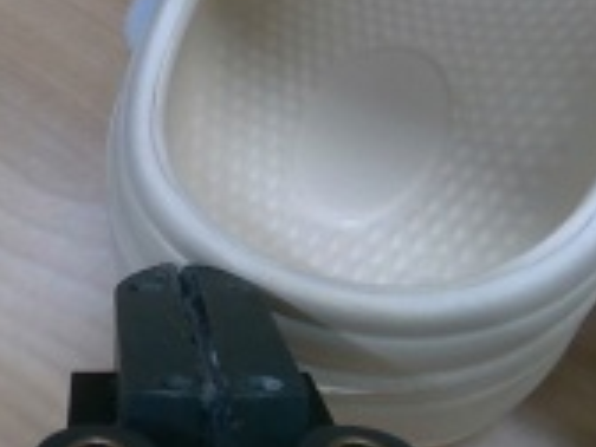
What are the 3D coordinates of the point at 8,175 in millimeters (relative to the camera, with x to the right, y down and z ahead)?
(-72, -13, 185)

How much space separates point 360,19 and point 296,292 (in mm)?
58

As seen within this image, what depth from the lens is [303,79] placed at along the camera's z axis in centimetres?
13.3

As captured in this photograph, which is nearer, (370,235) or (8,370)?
(370,235)

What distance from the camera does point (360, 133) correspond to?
0.13 m

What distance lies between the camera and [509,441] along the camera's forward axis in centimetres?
15.5

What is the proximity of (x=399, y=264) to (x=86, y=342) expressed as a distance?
0.258 ft

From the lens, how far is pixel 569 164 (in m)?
0.11

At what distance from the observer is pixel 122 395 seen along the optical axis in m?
0.08

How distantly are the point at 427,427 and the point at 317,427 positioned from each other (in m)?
0.05

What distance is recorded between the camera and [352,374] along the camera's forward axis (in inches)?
4.23

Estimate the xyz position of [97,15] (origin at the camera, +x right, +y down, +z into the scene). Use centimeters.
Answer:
(-5.6, -5.8, 21.5)

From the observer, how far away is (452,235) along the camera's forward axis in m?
0.11

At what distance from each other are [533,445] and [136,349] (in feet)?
0.32

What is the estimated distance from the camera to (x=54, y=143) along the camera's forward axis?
7.53 inches

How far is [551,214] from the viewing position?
0.354 ft

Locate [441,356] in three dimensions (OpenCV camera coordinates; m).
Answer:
(0.017, 0.017, 0.103)

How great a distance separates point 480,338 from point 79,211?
0.358 ft

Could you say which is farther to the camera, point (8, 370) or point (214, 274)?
point (8, 370)

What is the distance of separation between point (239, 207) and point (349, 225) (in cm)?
1.7
